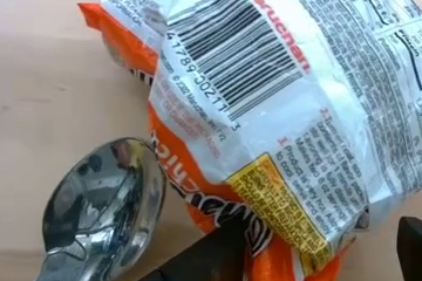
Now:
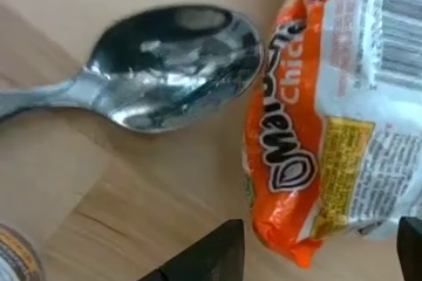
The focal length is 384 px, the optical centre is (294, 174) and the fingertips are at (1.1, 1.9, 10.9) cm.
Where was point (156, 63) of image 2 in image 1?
[77, 232]
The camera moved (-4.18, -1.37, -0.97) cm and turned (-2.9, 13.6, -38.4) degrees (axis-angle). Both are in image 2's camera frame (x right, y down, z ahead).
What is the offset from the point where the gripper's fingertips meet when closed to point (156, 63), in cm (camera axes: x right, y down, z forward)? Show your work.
Match in image 1: (77, 232)
Lens distortion: small
Corrected for the turn = (77, 232) rotated by (2.9, -13.6, 38.4) degrees = (-39, 14)
Parallax in x = -39 - 156 = -195 px
Pixels from centre = -39 - 294 = -333 px
Depth = (focal length × move right - pixels from centre × move ahead) / parallax = (384 × (-4.18) - (-333) × (-0.97)) / (-195) = (-1605.12 - 323.01) / (-195) = -1928.13 / (-195) = 9.9 cm
Right of the camera = (x - centre x) × depth / focal length = (156 - 294) × 9.9 / 384 = -3.6 cm
Down from the camera = (y - centre y) × depth / focal length = (63 - 174) × 9.9 / 384 = -2.9 cm
From the fingertips = (right, down, depth) - fingertips = (-3.6, -2.9, 9.9) - (1.1, 1.9, 10.9) = (-4.7, -4.8, -1.0) cm
Between the fingers? no
